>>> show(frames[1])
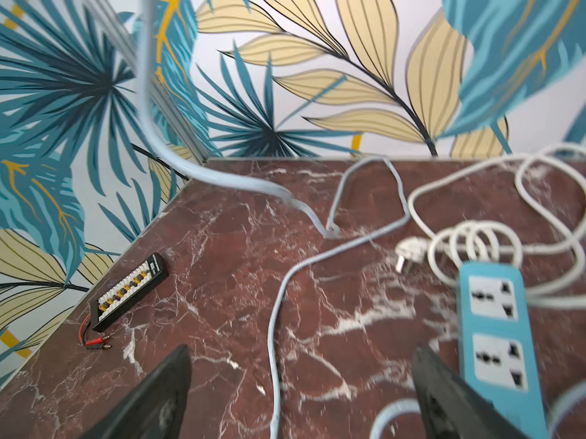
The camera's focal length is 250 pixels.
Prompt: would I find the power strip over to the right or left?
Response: right

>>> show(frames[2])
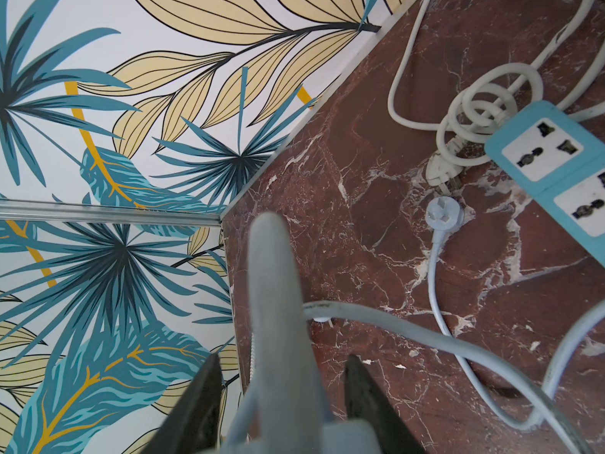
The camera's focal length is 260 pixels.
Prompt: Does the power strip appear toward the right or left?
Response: right

